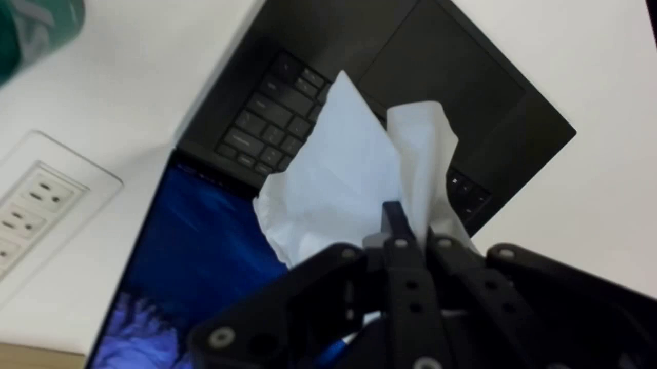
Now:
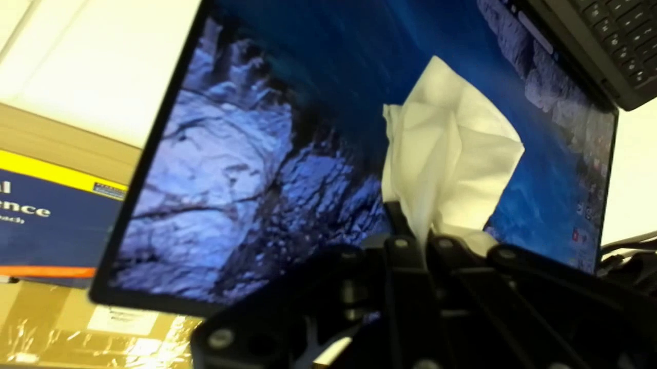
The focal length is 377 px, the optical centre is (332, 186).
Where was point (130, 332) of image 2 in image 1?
out of view
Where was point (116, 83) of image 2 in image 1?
[59, 309]
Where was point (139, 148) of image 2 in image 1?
[74, 354]
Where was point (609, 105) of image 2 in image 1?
hidden
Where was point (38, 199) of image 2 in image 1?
out of view
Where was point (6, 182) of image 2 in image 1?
out of view
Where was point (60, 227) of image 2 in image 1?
out of view
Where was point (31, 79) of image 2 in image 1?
out of view
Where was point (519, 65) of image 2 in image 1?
hidden
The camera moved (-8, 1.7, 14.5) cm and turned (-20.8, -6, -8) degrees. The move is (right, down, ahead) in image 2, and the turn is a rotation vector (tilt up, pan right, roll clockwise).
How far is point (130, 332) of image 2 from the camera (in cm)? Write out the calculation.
Match in image 1: out of view, so can't triangulate
Estimated depth ~ 50.3 cm
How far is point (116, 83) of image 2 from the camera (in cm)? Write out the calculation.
Match in image 1: (59, 309)
Lens distortion: small
Without the rotation = (59, 309) rotated by (20.8, 6, 8) degrees = (119, 133)
Parallax in y = 133 - 83 = 50 px
Pixels from centre = 133 - 186 = -53 px
Depth = (focal length * move down - pixels from centre * move ahead) / parallax = (377 * 1.7 - (-53) * 14.5) / 50 = (640.9 - (-768.5)) / 50 = 1409.4 / 50 = 28.2 cm
